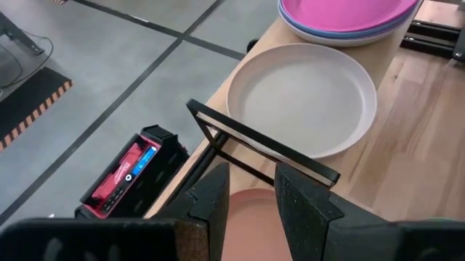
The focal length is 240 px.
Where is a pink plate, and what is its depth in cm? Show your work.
Position in the image: (333, 15)
Endpoints: (290, 15), (399, 15)
Span in pixels = 399 - 290 = 109 px
Actual span ≈ 14.9 cm
Depth = focal length × actual span / span in pixels = 240 × 14.9 / 109 = 32.8 cm
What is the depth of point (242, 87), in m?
0.35
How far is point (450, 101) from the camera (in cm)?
44.2
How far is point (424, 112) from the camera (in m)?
0.44
